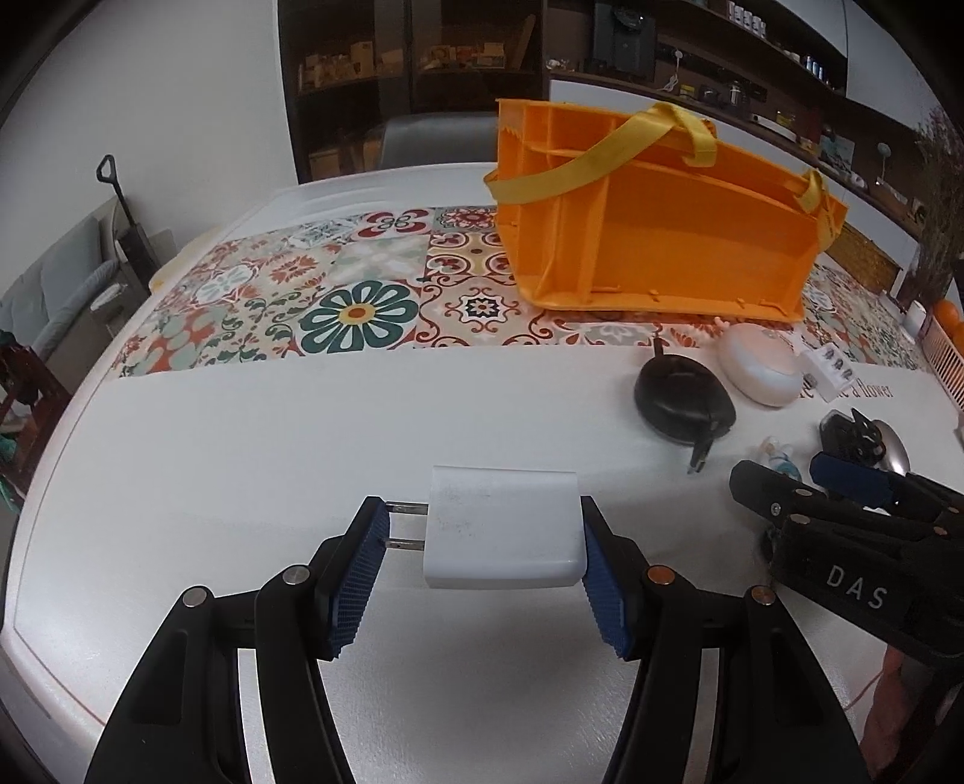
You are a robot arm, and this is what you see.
Q: Taking the patterned floral runner seen at (423, 276) as reference, does the orange crate seen at (724, 232) lie to the right or left of it in the picture?
A: right
Q: quick one: in the image, would the white plastic wall charger seen at (497, 526) go down or up to get to the orange crate seen at (724, 232)?
A: up
Q: If the white plastic wall charger seen at (497, 526) were picked up and set down at the orange crate seen at (724, 232), which way would it have moved across the image: left or right?
A: right
Q: Looking at the gripper camera image, is the white plastic wall charger seen at (497, 526) narrower than 2 centimeters? Write 1 for yes and 0 for no.
A: 0
Q: Depth check: is the white plastic wall charger seen at (497, 526) closer to or farther from the camera than the patterned floral runner seen at (423, 276) is? Answer closer or farther.
A: closer
Q: Looking at the patterned floral runner seen at (423, 276), would the orange crate seen at (724, 232) have to come closer to the camera or go farther from it to end up there?
A: farther
Q: Relative to the white plastic wall charger seen at (497, 526), is the patterned floral runner seen at (423, 276) up or down in the image?
A: up
